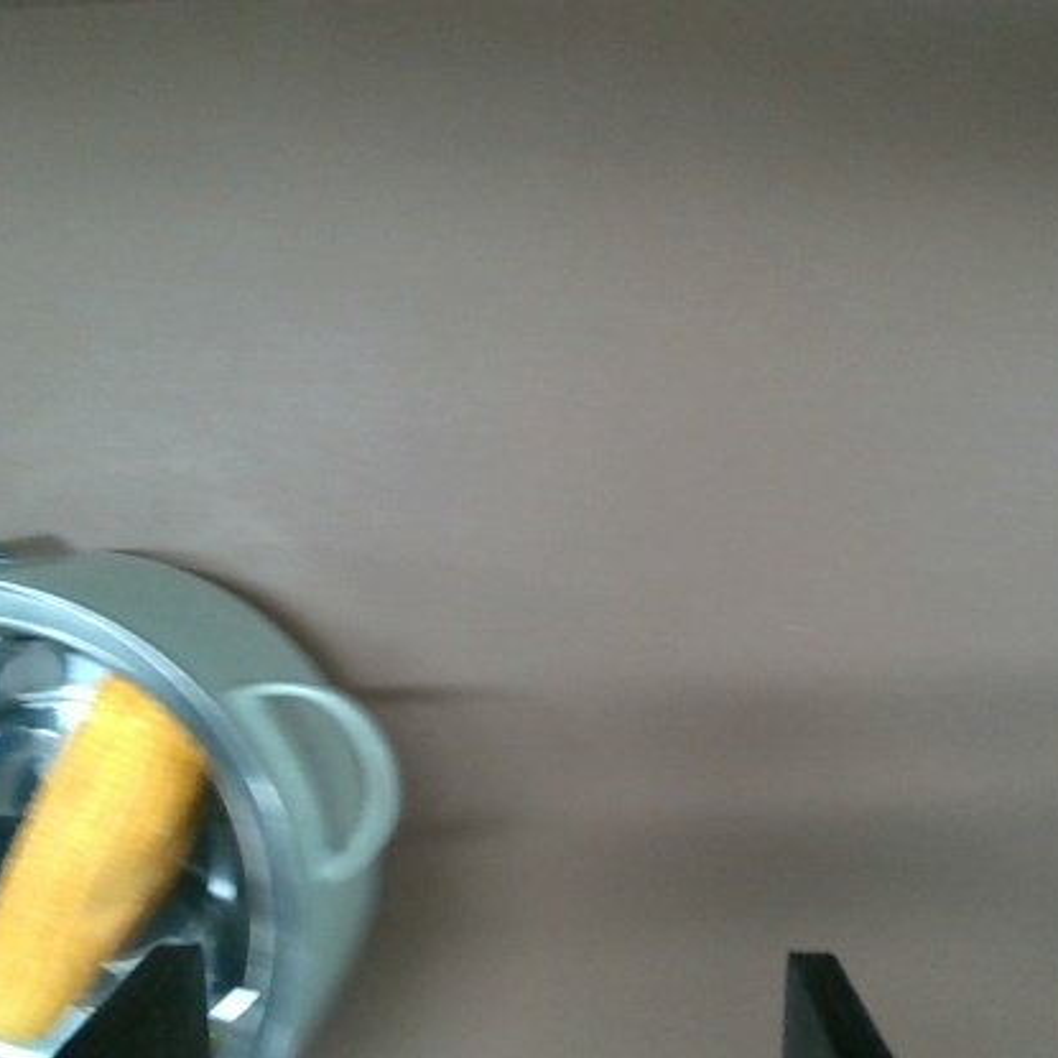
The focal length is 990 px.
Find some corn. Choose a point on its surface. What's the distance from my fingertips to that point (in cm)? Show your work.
Where the fingertips would meet: at (505, 975), depth ≈ 16.4 cm
Corn: at (113, 817), depth ≈ 37.6 cm
Ahead = object depth − fingertip depth = 37.6 − 16.4 = 21.2 cm
Right of the fingertips ≈ -16.4 cm
Down from the fingertips ≈ 1.7 cm
Total distance = √(ahead² + right² + down²) = √(21.2² + (-16.4)² + 1.7²) = 26.9 cm
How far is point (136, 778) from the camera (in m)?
0.376
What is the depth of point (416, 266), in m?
0.437
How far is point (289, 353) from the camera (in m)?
0.439
